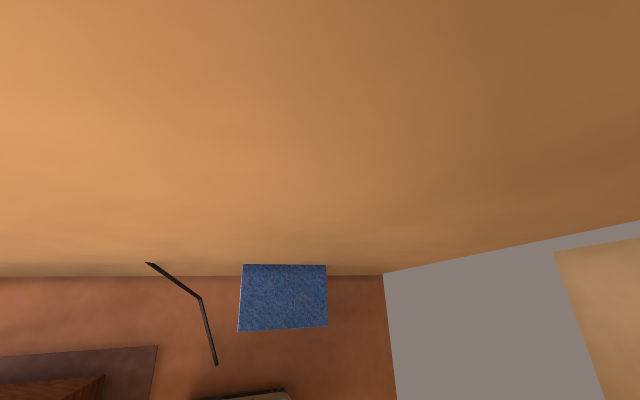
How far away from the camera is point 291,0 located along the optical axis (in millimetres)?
147

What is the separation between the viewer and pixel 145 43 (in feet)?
0.549

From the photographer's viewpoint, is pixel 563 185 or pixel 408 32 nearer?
pixel 408 32

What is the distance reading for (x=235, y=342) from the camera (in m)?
1.361

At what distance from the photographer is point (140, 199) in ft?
1.327

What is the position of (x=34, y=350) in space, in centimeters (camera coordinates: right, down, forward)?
(-122.7, 64.7, 112.3)

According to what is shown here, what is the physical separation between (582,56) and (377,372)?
5.728 ft

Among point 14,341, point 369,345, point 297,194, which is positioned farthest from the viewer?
point 369,345

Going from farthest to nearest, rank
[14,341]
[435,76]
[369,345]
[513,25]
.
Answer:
1. [369,345]
2. [14,341]
3. [435,76]
4. [513,25]

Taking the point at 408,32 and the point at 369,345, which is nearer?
the point at 408,32

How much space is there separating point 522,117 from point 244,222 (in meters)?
0.467

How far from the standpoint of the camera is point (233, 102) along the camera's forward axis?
21.8 centimetres

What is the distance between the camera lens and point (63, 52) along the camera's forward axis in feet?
0.561

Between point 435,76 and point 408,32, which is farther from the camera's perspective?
point 435,76

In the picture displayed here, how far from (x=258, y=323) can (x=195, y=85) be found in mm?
994

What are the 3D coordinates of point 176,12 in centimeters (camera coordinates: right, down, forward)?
(-8.3, -10.8, 15.0)

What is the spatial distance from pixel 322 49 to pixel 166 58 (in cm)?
10.6

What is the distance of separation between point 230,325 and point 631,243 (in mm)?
2812

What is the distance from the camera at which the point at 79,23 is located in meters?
0.154

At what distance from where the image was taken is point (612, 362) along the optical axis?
1.944m

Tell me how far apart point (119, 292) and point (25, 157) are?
1.302 m

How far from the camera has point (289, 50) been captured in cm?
17.5

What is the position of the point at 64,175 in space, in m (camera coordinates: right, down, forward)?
(-0.318, -0.031, 0.325)
